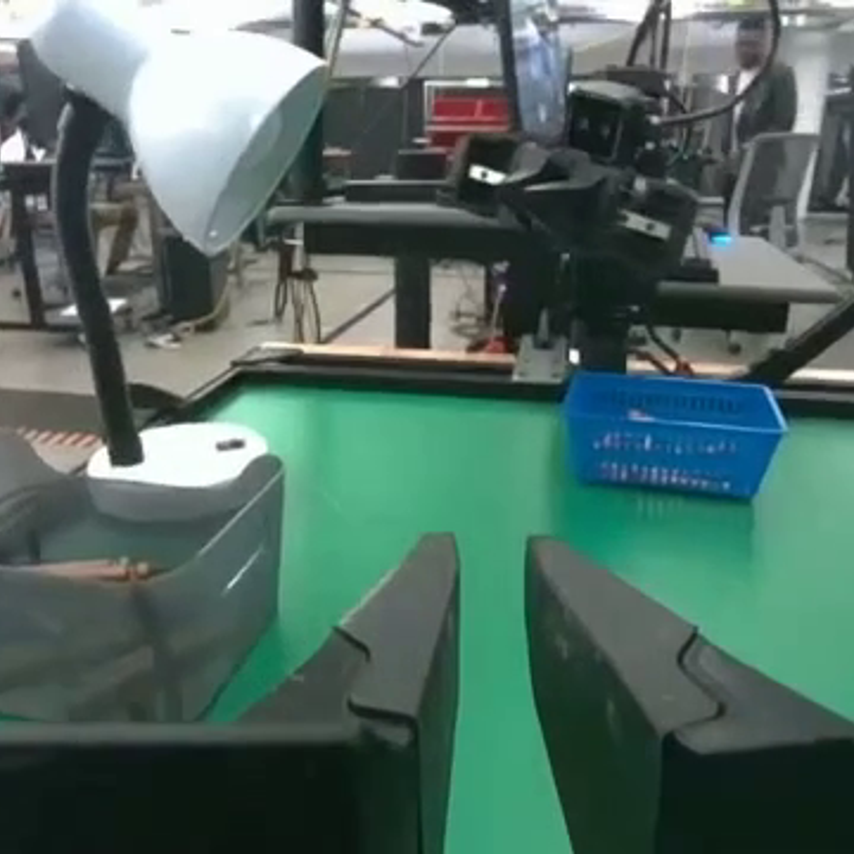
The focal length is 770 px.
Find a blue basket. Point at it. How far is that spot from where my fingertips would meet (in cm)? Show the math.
Where the fingertips would meet: pixel (495, 569), depth ≈ 11.0 cm
Blue basket: pixel (667, 435), depth ≈ 53.7 cm
Forward = object depth − fingertip depth = 53.7 − 11.0 = 42.7 cm
Right of the fingertips ≈ 16.0 cm
Down from the fingertips ≈ -1.8 cm
Distance = √(forward² + right² + down²) = √(42.7² + 16.0² + (-1.8)²) = 45.6 cm
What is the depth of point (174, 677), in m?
0.31
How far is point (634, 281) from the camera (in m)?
0.70
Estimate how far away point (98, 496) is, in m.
0.44
